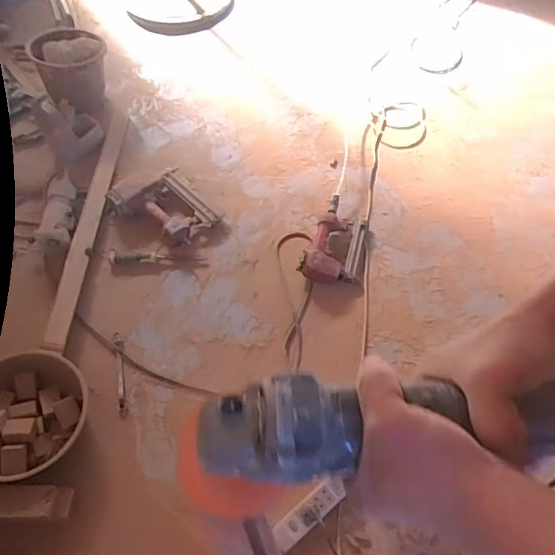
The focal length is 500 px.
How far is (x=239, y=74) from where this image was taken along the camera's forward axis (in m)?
1.95

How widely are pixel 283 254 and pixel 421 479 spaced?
3.670 feet

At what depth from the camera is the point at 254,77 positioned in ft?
6.33

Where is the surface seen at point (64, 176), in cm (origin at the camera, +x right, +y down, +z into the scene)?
(-60.4, -28.5, 141.0)

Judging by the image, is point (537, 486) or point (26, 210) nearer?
point (537, 486)

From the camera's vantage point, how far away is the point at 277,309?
1301mm

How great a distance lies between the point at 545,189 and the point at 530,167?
9.2 centimetres

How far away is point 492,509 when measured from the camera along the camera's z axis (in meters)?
0.26

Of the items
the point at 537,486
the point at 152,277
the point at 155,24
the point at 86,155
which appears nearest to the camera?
the point at 537,486

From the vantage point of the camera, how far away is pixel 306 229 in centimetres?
143.9

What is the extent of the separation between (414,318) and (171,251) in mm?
679

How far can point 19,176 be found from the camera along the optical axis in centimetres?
148.7

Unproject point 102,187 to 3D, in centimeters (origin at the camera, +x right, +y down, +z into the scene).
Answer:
(-49.5, -25.5, 140.7)

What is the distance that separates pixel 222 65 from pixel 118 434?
1.44 meters

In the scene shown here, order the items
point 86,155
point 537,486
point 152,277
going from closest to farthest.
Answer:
point 537,486, point 152,277, point 86,155

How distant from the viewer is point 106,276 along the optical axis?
52.42 inches

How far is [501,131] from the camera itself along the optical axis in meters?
1.69

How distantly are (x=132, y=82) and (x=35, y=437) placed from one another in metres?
1.21

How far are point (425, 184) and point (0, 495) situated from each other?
4.497 ft

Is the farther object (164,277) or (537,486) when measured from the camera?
(164,277)

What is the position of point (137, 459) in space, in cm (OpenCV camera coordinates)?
(-30.7, 39.8, 109.0)

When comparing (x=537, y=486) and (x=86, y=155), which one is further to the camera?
(x=86, y=155)

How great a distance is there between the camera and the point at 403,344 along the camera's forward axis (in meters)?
1.27
